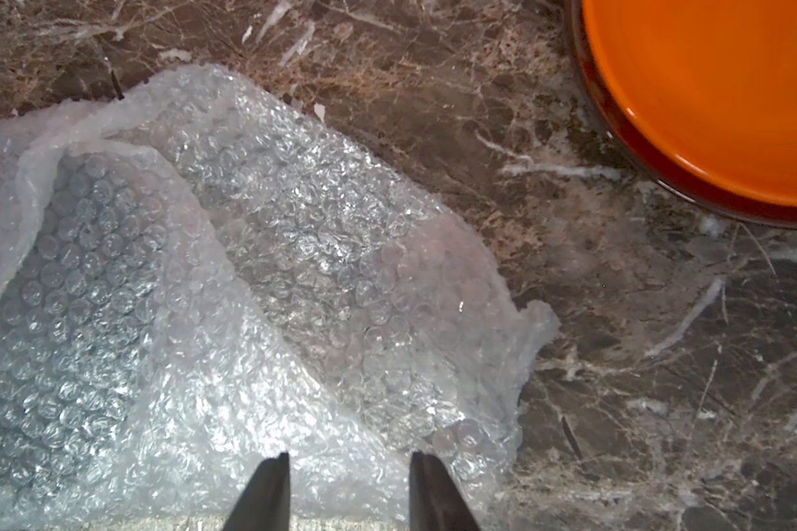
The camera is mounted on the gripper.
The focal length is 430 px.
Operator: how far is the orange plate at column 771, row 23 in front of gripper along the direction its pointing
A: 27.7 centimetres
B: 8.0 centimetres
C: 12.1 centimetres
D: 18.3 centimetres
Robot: C
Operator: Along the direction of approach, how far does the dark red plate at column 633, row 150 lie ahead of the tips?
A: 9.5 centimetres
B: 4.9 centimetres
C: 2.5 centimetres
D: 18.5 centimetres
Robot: A
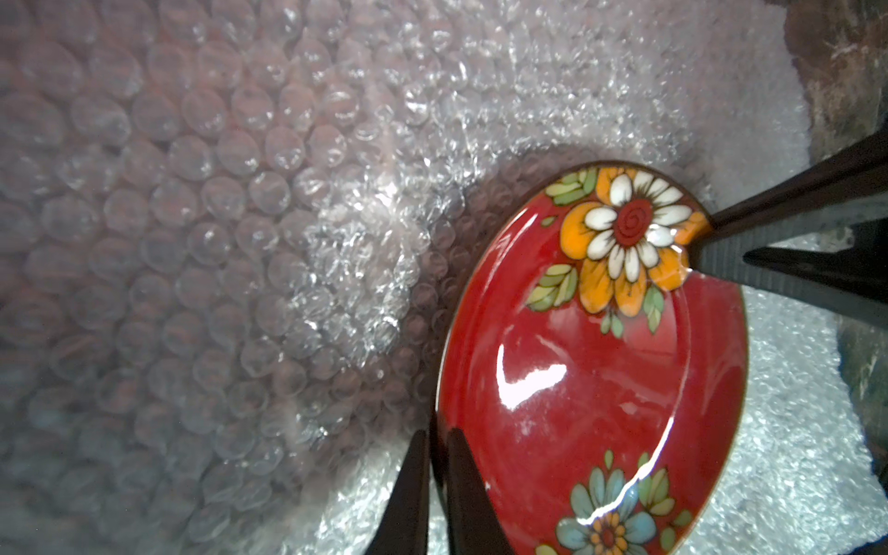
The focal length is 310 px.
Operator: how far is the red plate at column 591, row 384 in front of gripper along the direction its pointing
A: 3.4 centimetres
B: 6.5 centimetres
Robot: A
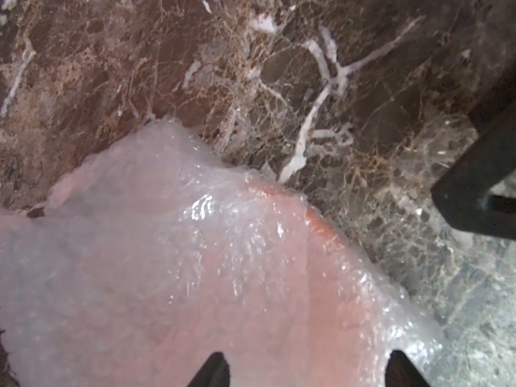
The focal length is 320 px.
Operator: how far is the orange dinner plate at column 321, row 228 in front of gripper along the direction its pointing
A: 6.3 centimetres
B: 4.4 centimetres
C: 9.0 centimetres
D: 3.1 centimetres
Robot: A
